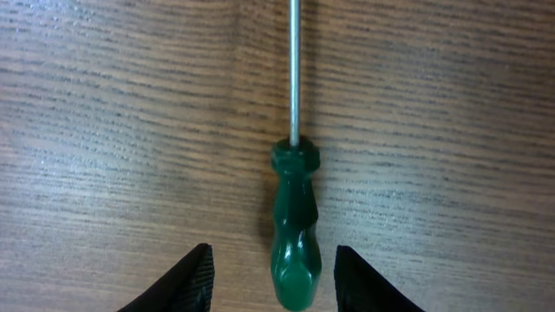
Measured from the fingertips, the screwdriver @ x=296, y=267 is 0.011 m away.
